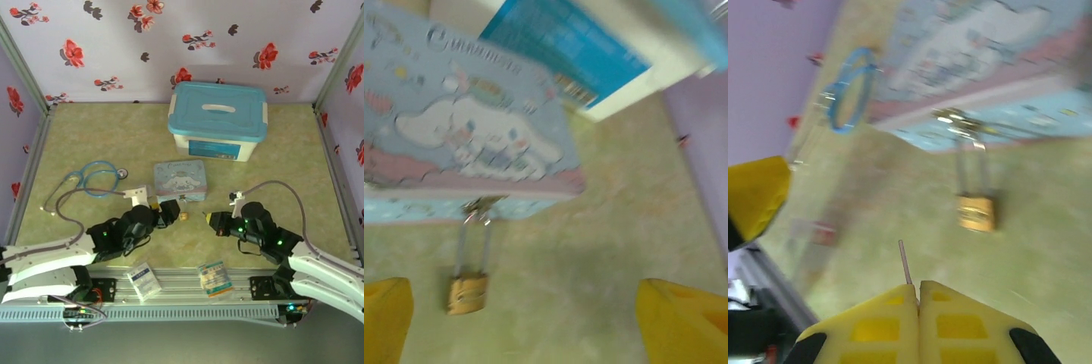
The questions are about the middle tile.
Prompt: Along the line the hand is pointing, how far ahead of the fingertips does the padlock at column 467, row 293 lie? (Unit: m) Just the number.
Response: 0.075

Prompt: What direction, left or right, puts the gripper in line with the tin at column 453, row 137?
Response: left

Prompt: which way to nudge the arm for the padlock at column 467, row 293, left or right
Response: left

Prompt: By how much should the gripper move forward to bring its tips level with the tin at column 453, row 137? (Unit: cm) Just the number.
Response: 10.2

